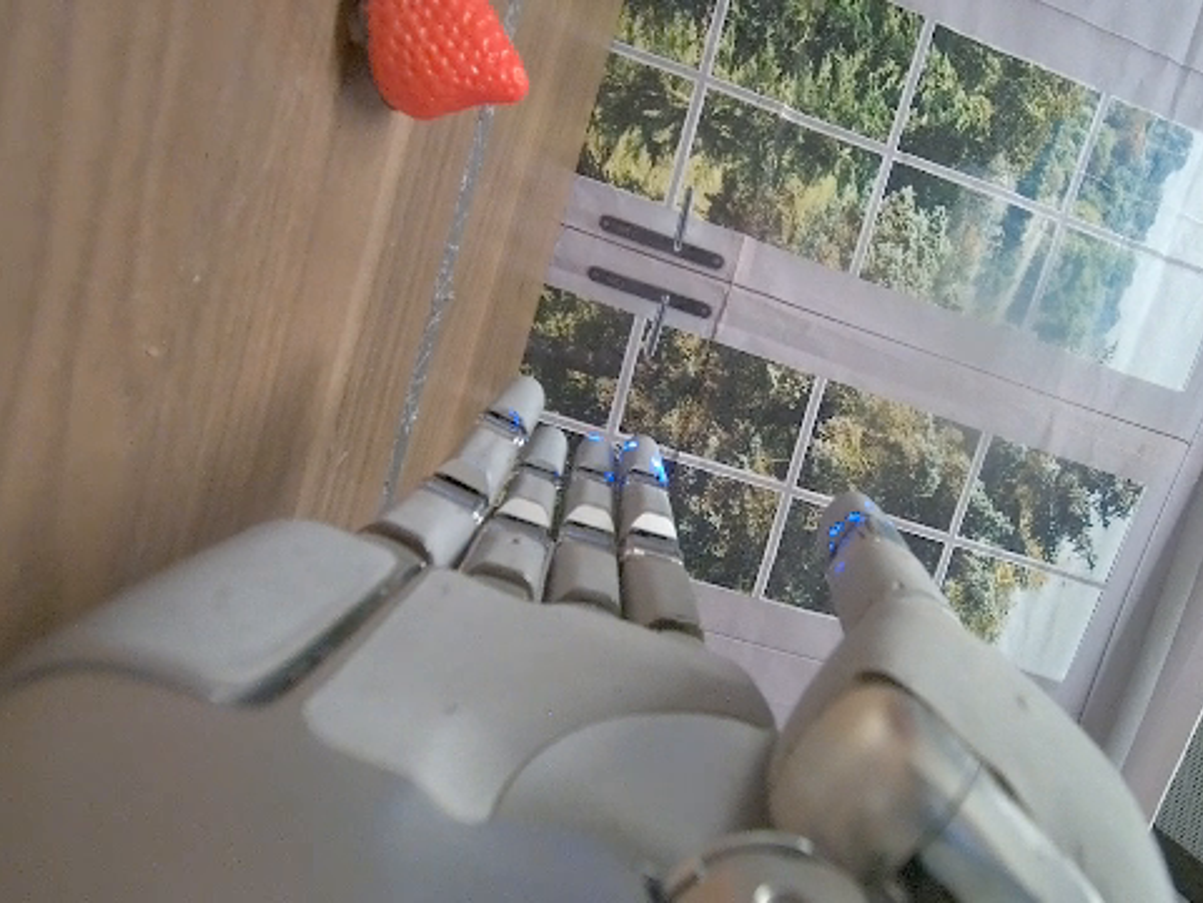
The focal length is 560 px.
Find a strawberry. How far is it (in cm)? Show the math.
Position in the image: (442, 58)
Edges: (369, 62), (511, 48)
Span in the image = √((511 − 369)² + (62 − 48)²) = 143 px
True span ≈ 4.1 cm
Distance from the camera = focal length × true span / span in the image = 560 × 4.1 / 143 = 16.1 cm
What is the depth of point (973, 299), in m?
0.585
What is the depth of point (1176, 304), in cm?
60.2
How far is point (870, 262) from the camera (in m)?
0.571
